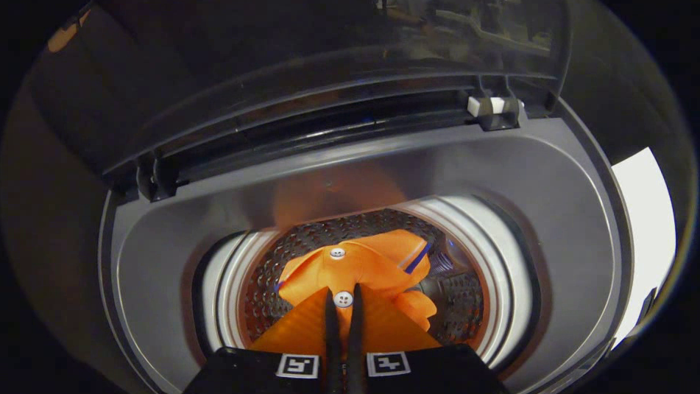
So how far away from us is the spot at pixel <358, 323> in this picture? 0.097 m, roughly.
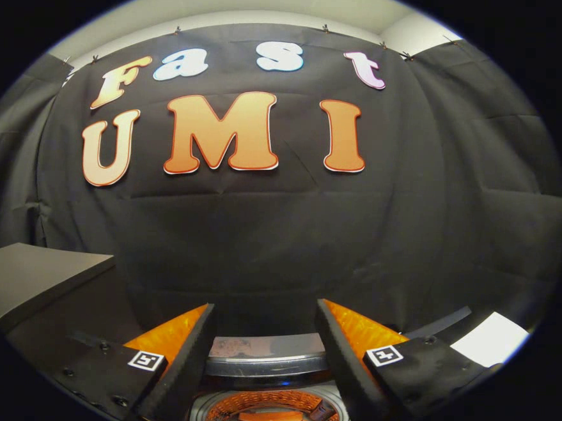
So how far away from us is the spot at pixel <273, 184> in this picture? 0.673 m, roughly.
